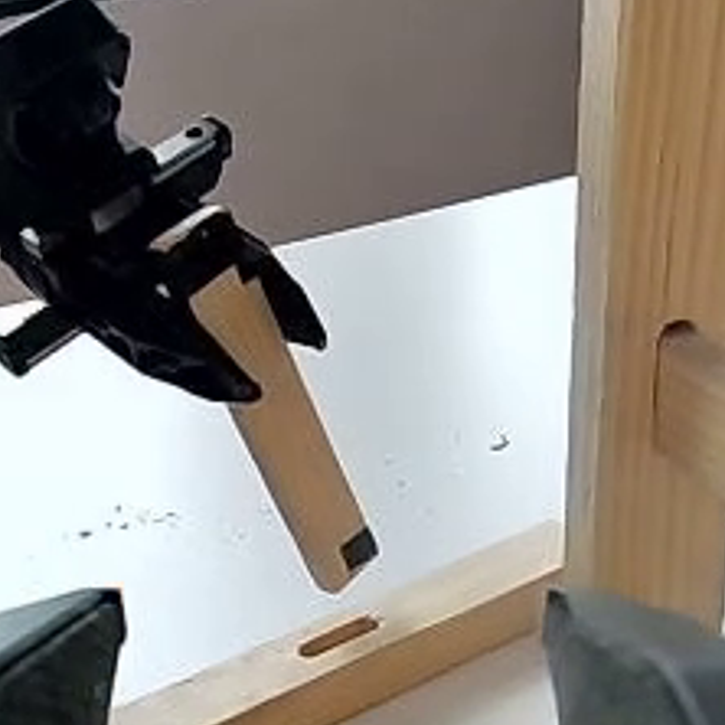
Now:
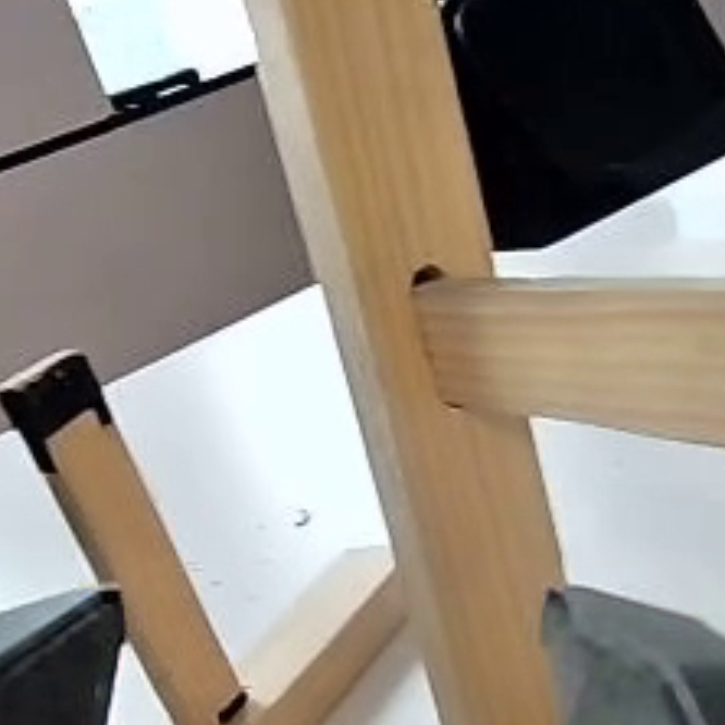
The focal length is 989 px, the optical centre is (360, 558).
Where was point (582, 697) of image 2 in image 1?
on the gripper
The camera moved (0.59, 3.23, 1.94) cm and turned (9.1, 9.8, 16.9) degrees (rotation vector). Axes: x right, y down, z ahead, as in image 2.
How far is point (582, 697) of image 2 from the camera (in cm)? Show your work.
In image 1: it moves with the camera, so can't triangulate
Estimated depth: about 9.2 cm
